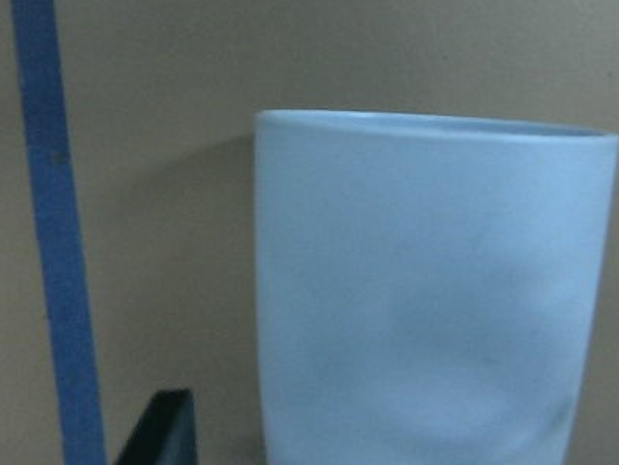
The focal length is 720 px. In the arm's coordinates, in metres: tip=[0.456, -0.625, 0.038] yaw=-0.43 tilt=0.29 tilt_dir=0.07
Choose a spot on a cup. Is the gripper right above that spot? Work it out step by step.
Cup: at (432, 245)
Spot straight below the gripper: (392, 387)
Offset right in the image ≈ 0.009 m
Offset up in the image ≈ 0.034 m
Image right, in the arm's axes = (cos(yaw), sin(yaw)) = (cos(-0.43), sin(-0.43)) = (0.909, -0.417)
Image up, in the arm's axes = (-sin(yaw), cos(yaw)) = (0.417, 0.909)
Move = offset right × image right + offset up × image up = 0.009 × (0.909, -0.417) + 0.034 × (0.417, 0.909) = (0.022, 0.027) m
Target = tip + move = (0.456, -0.625) + (0.022, 0.027) = (0.478, -0.598) m
Distance to move = √(0.022² + 0.027²) = 0.035 m
Lined up (within 0.02 m)? 0.035 ≥ 0.02, so no
